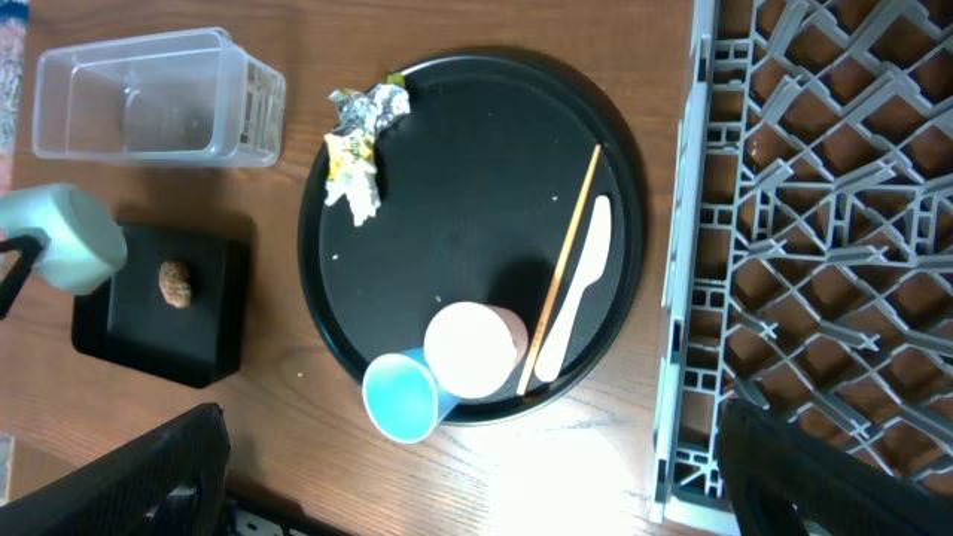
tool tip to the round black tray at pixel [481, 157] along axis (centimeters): 41
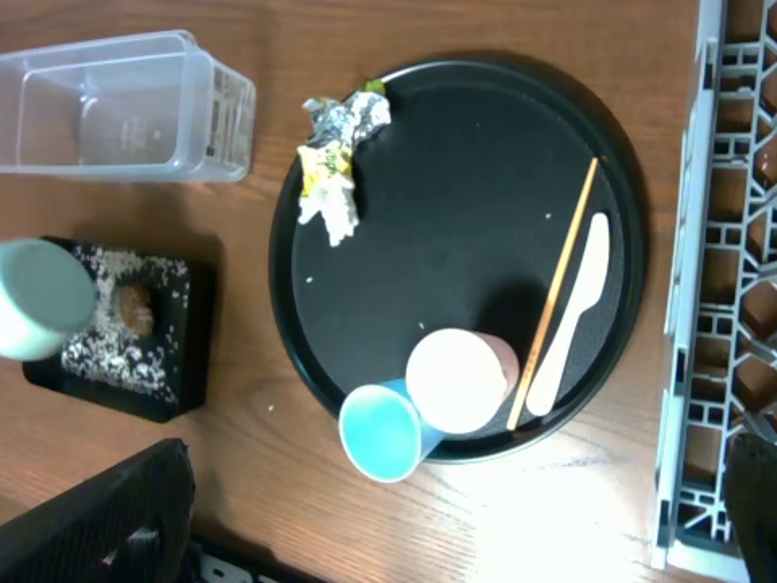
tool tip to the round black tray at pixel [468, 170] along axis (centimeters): 41
